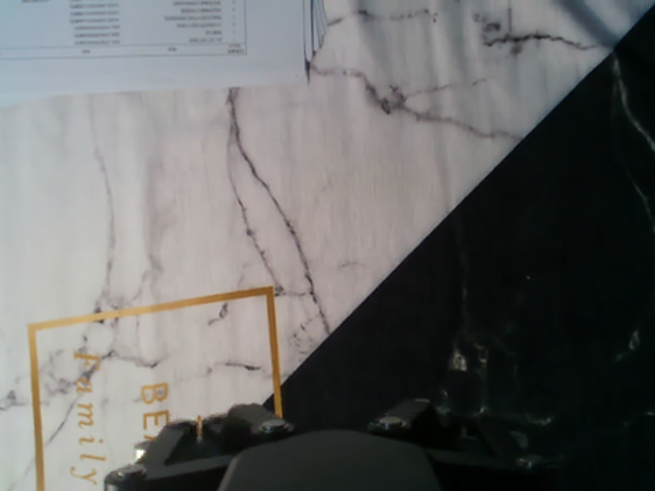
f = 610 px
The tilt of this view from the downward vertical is 3°.
